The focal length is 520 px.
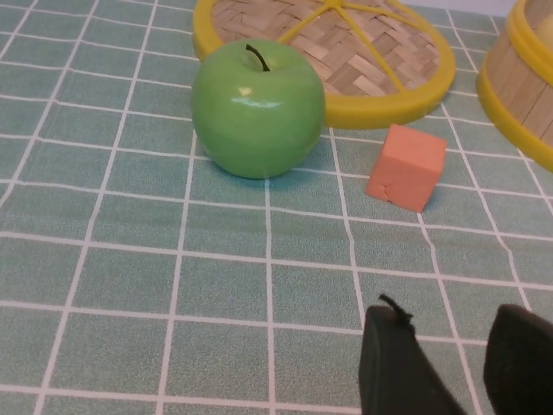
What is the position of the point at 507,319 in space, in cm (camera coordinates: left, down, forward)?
(-4.7, 2.3, 11.0)

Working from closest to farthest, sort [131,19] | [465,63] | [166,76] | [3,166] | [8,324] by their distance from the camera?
[8,324] < [3,166] < [166,76] < [131,19] < [465,63]

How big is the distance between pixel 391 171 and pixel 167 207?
13.6cm

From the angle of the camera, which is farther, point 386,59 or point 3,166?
point 386,59

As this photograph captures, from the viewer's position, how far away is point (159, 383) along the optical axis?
0.220 metres

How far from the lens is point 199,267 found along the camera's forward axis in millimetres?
268

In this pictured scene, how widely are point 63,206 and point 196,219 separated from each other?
7.3 centimetres

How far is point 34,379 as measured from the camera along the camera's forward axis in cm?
21.0

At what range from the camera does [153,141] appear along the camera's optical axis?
330mm

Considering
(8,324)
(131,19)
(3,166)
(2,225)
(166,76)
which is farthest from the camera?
(131,19)

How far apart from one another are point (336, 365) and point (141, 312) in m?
0.095

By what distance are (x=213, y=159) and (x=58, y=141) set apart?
0.096 meters

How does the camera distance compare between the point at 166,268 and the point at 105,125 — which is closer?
the point at 166,268

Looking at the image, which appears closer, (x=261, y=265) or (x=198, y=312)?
(x=198, y=312)

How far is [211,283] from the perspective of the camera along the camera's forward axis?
0.860 ft

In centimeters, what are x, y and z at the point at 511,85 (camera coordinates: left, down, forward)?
(-17.6, -9.2, 40.6)

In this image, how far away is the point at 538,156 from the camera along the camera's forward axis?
39.6cm

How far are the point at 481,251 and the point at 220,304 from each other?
0.541ft

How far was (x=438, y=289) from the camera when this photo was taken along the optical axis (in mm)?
292

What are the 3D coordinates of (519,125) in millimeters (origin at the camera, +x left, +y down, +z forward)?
(-180, -61, 402)

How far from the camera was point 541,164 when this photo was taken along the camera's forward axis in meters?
0.396

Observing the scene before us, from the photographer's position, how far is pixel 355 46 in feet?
1.334

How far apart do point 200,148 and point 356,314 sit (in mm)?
145
